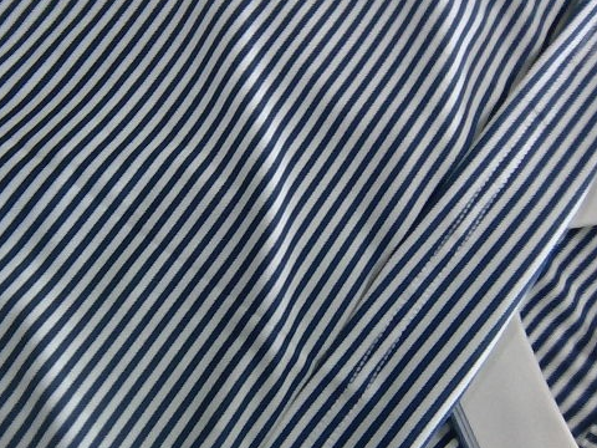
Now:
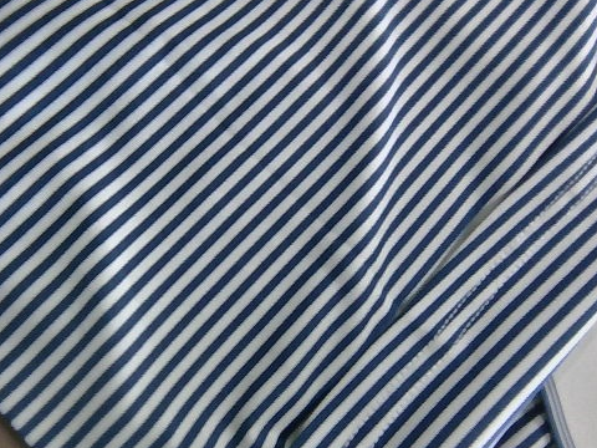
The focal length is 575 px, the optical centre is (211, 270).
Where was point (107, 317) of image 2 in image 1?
[54, 413]
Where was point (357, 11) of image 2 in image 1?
[238, 108]
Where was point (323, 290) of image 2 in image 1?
[241, 358]
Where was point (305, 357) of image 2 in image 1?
[231, 420]
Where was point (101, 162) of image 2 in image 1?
[33, 281]
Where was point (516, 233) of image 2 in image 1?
[411, 280]
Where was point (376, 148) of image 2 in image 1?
[271, 226]
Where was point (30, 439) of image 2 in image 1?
out of view
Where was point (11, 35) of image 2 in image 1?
out of view
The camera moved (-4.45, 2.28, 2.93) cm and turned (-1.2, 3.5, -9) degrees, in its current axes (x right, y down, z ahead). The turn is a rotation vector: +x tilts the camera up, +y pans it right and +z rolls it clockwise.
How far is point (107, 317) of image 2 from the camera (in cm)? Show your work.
In image 1: (54, 413)
Lens distortion: small
Without the rotation = (54, 413) rotated by (1.2, -3.5, 9) degrees = (-3, 374)
Disparity in x = -3 - 107 = -110 px
Pixels from centre = -3 - 211 = -214 px
Depth = (focal length * move right - pixels from centre * move ahead) / disparity = (575 * (-4.45) - (-214) * 2.93) / (-110) = (-2558.75 - (-627.02)) / (-110) = -1931.73 / (-110) = 17.6 cm
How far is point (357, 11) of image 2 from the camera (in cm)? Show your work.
In image 1: (238, 108)
Lens distortion: small
Without the rotation = (238, 108) rotated by (1.2, -3.5, 9) degrees = (229, 99)
Disparity in x = 229 - 357 = -128 px
Pixels from centre = 229 - 211 = 18 px
Depth = (focal length * move right - pixels from centre * move ahead) / disparity = (575 * (-4.45) - 18 * 2.93) / (-128) = (-2558.75 - 52.74) / (-128) = -2611.49 / (-128) = 20.4 cm
